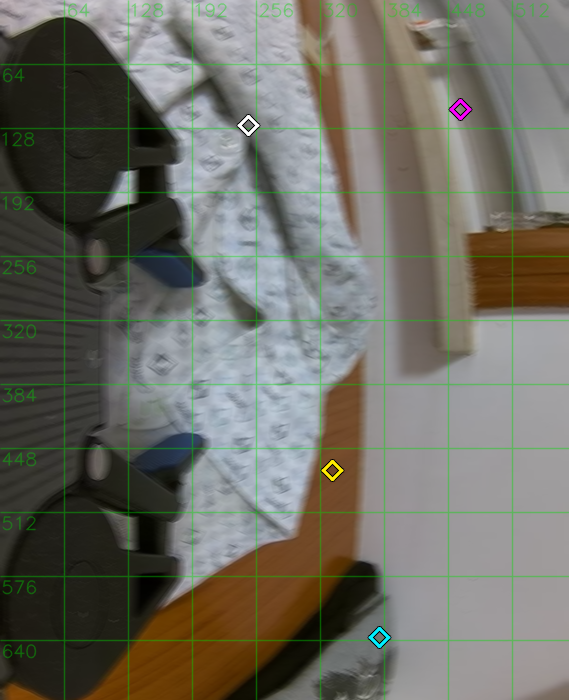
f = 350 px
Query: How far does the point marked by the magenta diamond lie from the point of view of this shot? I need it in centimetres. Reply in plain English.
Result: From where the picture was taken, the point marked by the magenta diamond is about 34.9 cm away.
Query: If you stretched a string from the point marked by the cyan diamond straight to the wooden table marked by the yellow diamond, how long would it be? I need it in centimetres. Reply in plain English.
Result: From the point marked by the cyan diamond to the wooden table marked by the yellow diamond it is 22.6 cm.
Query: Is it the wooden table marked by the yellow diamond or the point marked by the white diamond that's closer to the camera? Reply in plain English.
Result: In the depth comparison of the wooden table marked by the yellow diamond and the point marked by the white diamond, the closer one is the point marked by the white diamond.
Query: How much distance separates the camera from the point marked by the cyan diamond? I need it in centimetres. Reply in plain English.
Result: Relative to the camera, the point marked by the cyan diamond sits at a depth of 28.6 cm.
